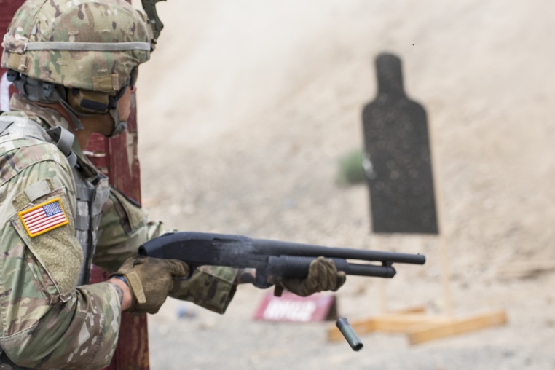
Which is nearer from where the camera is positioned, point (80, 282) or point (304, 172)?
point (80, 282)

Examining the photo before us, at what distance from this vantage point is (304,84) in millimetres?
33204

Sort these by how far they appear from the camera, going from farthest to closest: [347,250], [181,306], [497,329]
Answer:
[181,306], [497,329], [347,250]

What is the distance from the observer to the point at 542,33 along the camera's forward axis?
97.3 feet

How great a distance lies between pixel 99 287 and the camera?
437cm

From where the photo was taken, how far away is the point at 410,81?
29967 millimetres

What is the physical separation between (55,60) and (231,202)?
22.8 m

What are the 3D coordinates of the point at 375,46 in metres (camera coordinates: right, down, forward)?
(1.88, -2.65, 32.66)

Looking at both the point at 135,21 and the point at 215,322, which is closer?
the point at 135,21

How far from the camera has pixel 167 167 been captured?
3155 cm

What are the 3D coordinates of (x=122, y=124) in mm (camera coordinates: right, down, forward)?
(-451, -175, 4947)

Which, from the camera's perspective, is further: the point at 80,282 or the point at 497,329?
the point at 497,329

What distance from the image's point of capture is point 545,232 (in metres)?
21.3

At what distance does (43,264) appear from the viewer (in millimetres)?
3909

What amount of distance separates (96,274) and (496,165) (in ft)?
62.9

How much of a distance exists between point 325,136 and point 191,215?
328cm

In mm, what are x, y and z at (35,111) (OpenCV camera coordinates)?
(-662, -202, 4641)

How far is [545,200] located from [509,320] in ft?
25.5

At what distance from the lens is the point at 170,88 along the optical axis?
3731 cm

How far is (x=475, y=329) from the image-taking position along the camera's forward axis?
14.2 metres

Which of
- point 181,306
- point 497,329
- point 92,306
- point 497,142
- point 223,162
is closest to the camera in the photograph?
point 92,306

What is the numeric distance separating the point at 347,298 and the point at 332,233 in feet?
19.3

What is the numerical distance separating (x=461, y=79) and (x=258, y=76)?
6867 mm
